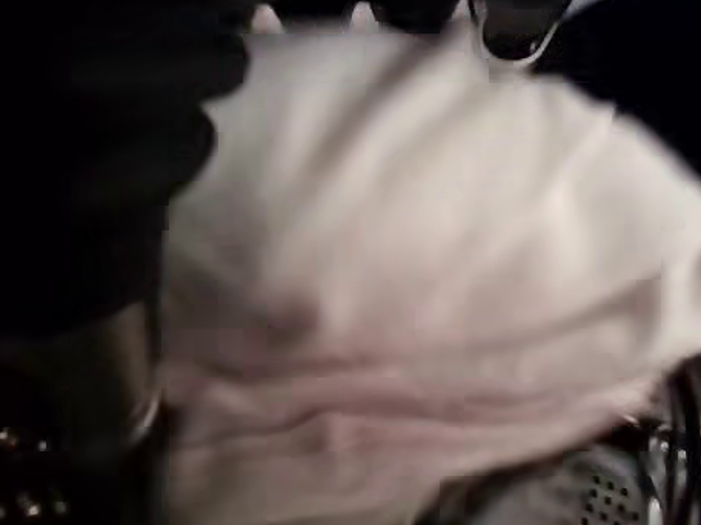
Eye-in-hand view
Operator: For this image, is the camera closer to the surface at column 299, row 378 or not, when compared with the surface at column 185, row 108?
Options: No | Yes
Robot: No
Operator: From the camera, how far is the surface at column 191, row 510?
Options: 39 mm | 83 mm
Robot: 83 mm
Operator: What's the camera depth reading for the surface at column 248, row 243?
Options: 74 mm | 41 mm
Robot: 74 mm
Operator: Need depth of the surface at column 460, row 74 from the camera.
Options: 122 mm | 32 mm | 50 mm | 78 mm
Robot: 78 mm
Operator: Tell me the distance from the viewpoint to the surface at column 288, row 310.
Options: 135 mm | 43 mm | 76 mm
Robot: 76 mm
